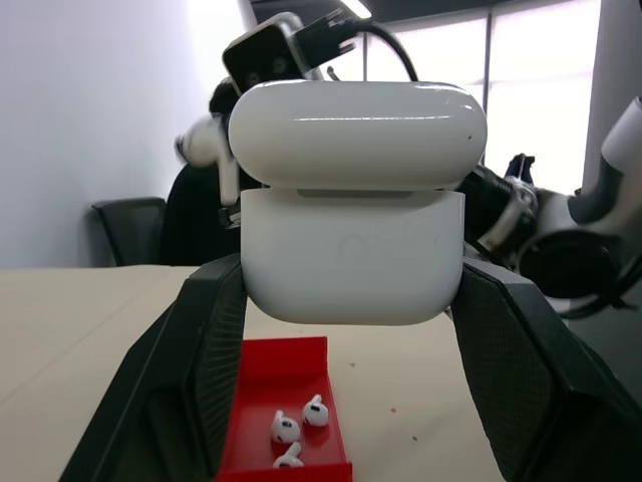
1. How far off is the point at (x=424, y=229) from whoever took this picture? Measure in cm.
approximately 8.5 cm
2. How far back from the lens is the point at (x=279, y=189)? Measure in cm.
approximately 8.6 cm
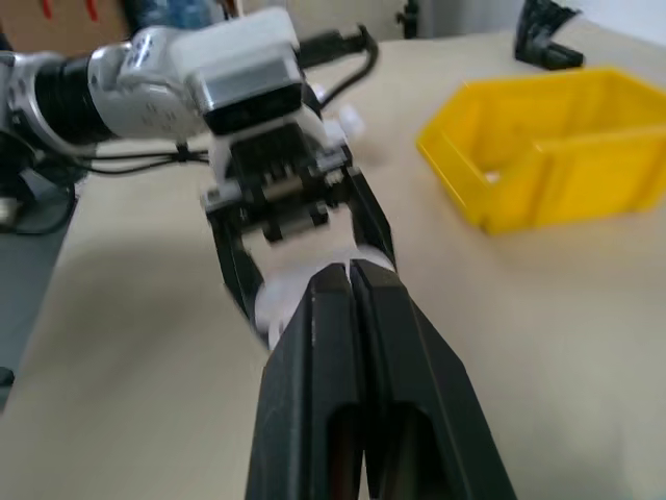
3. How far off is the point at (x=87, y=154) from whoever took this picture? Measure in cm.
approximately 29.9 cm
4. How far back from the lens is the point at (x=164, y=68)? Measure in cm.
approximately 23.4 cm
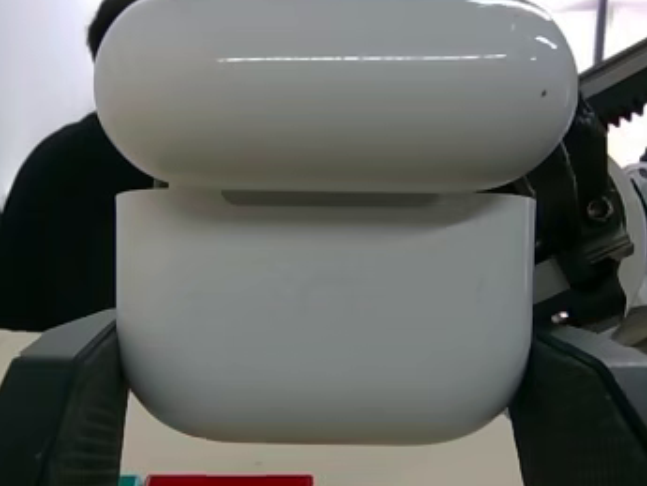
5. How far off is the point at (x=432, y=38) from whoever took this picture? Measure in cm.
approximately 7.6 cm
6. How far back from the lens is the point at (x=167, y=342)? Measure in cm.
approximately 8.6 cm
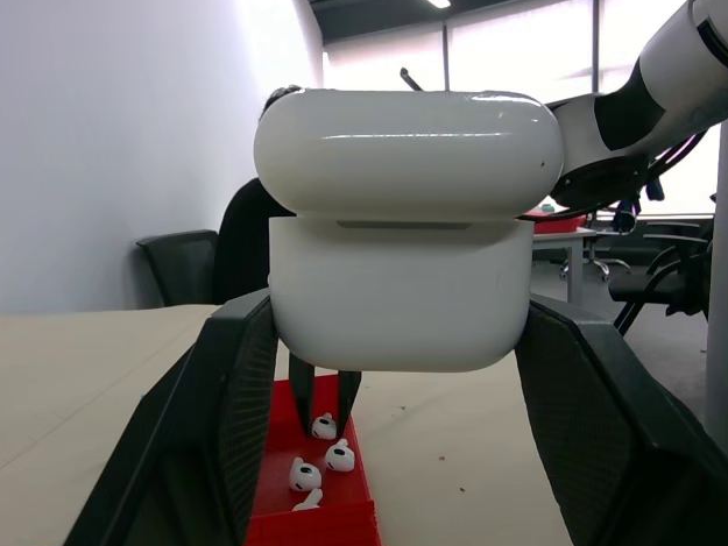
7. How far off is the point at (x=325, y=321) from whoever took this picture? Measure in cm.
approximately 8.7 cm
8. How far back from the lens is the point at (x=344, y=155)? Measure in cm.
approximately 7.1 cm
